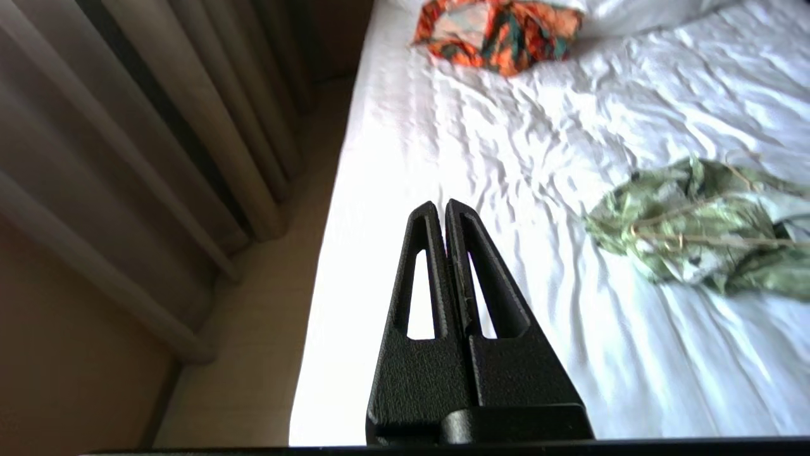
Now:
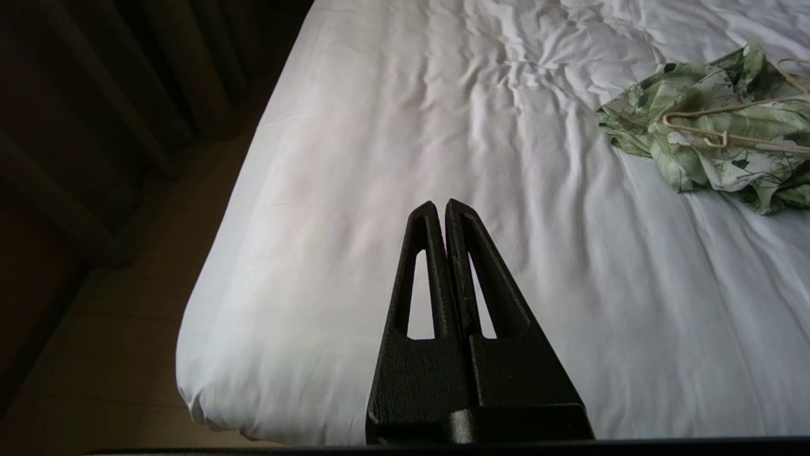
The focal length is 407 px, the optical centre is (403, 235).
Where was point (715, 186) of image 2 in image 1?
[679, 280]
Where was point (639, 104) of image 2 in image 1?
[615, 208]
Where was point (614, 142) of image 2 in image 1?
[598, 244]
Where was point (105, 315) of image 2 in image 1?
[197, 409]
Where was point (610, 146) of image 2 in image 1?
[596, 248]
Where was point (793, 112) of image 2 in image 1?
[733, 211]
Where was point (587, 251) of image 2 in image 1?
[584, 345]
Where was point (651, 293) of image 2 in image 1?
[637, 376]
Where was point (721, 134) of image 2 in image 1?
[678, 237]
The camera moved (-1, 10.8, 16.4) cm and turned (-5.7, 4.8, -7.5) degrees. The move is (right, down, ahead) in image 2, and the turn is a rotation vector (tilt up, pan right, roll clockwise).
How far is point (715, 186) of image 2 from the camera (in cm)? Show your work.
Match in image 1: (679, 280)
Lens distortion: small
With the camera's turn undone = (679, 280) rotated by (5.7, -4.8, 7.5) degrees = (624, 270)
Shift in x = 624 − 715 = -91 px
Pixels from centre = 624 − 403 = 221 px
Depth = (focal length × move right − pixels from centre × move ahead) / shift = (407 × (-1) − 221 × 16.4) / (-91) = (-407 − 3624.4) / (-91) = -4031.4 / (-91) = 44.3 cm
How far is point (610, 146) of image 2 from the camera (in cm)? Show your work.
Match in image 1: (596, 248)
Lens distortion: small
With the camera's turn undone = (596, 248) rotated by (5.7, -4.8, 7.5) degrees = (555, 230)
Shift in y = 230 − 146 = 84 px
Pixels from centre = 230 − 235 = -5 px
Depth = (focal length × move down − pixels from centre × move ahead) / shift = (407 × 10.8 − (-5) × 16.4) / 84 = (4395.6 − (-82)) / 84 = 4477.6 / 84 = 53.3 cm
